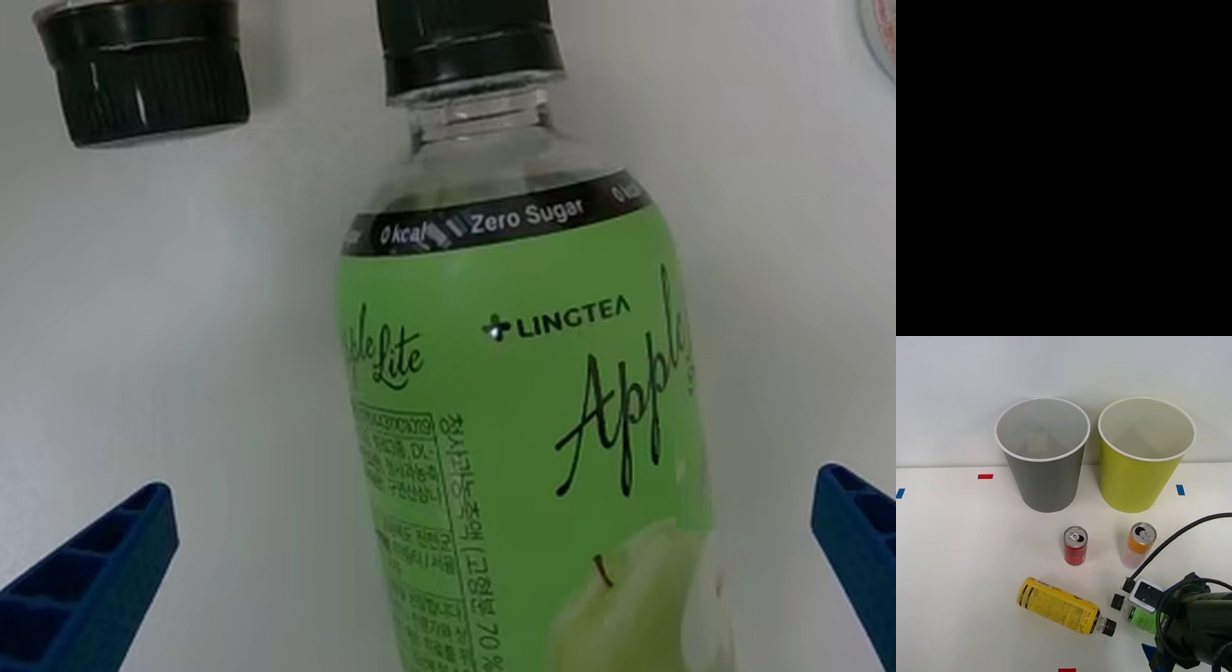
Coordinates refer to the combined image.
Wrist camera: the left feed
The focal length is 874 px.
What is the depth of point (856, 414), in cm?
21.1
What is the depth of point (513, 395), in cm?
13.1
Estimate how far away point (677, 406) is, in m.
0.143
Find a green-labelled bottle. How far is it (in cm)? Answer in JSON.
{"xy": [544, 513], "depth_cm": 13.4}
